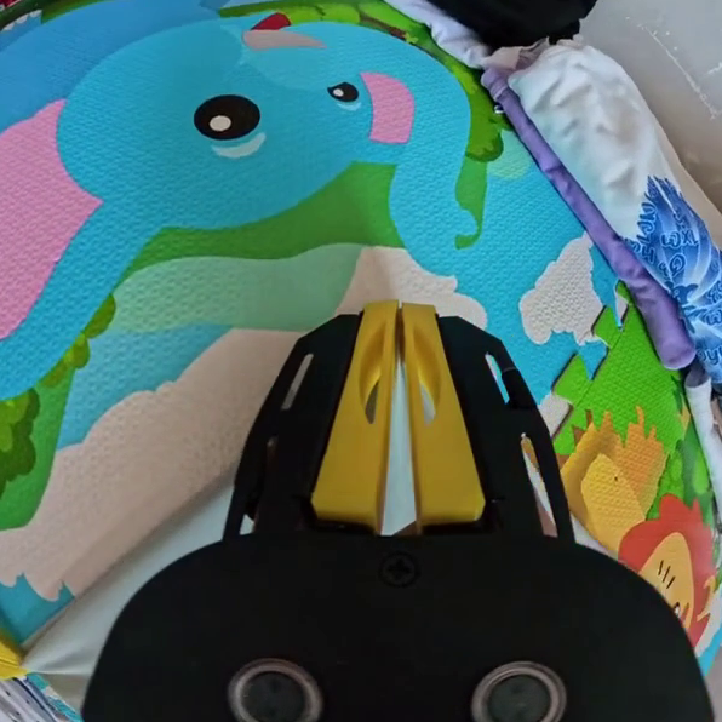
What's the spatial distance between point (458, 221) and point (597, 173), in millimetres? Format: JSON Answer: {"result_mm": 170}
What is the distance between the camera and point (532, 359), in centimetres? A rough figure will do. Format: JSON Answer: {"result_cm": 29}
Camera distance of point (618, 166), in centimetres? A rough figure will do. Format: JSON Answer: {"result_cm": 25}
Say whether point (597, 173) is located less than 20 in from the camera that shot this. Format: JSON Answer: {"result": true}
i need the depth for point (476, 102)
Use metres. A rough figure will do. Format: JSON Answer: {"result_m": 0.33}
